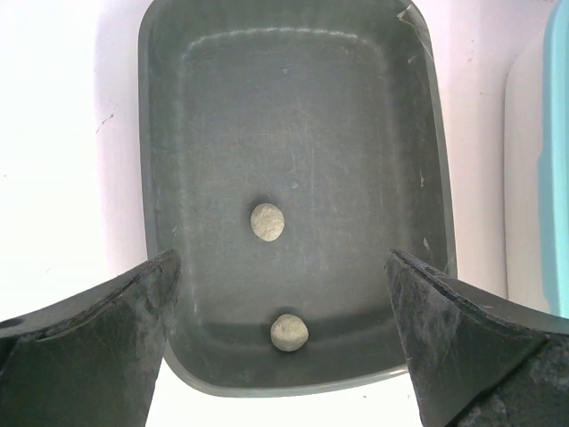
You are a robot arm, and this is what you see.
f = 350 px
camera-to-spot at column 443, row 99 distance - 37.4 centimeters.
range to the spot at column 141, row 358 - 11.0 centimeters.
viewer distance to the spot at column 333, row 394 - 34.1 centimeters.
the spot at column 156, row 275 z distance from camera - 12.3 centimeters.
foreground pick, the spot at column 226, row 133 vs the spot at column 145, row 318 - The spot at column 145, row 318.
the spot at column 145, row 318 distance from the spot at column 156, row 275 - 1.6 centimeters.
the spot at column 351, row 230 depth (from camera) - 35.2 centimeters.
